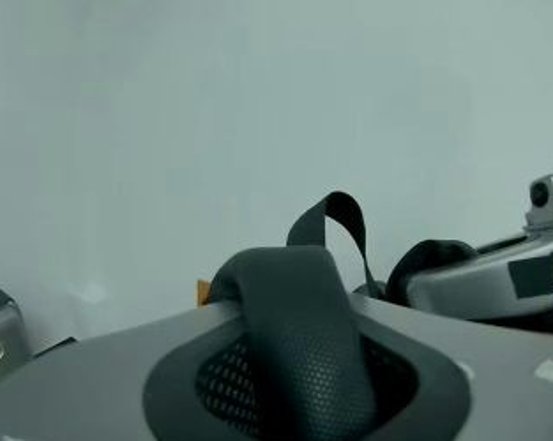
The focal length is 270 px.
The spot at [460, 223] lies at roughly 76.2 centimetres from the camera.
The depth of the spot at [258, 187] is 93.8 centimetres.
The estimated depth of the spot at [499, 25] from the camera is 56.3 centimetres.
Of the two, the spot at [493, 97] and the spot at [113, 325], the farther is the spot at [113, 325].
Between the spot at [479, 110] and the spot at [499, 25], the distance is 33.4 centimetres.
